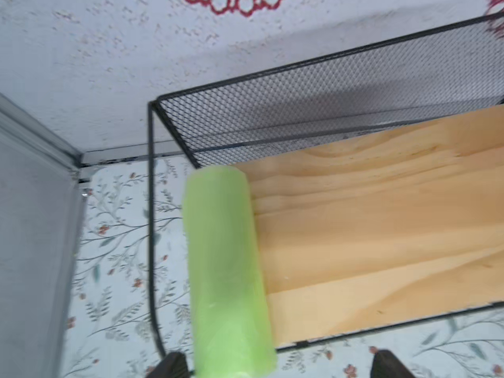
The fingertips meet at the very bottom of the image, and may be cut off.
| the single green roll L/R of the jaws | left |
| the single green roll along-axis distance ahead of gripper | 7.5 cm |
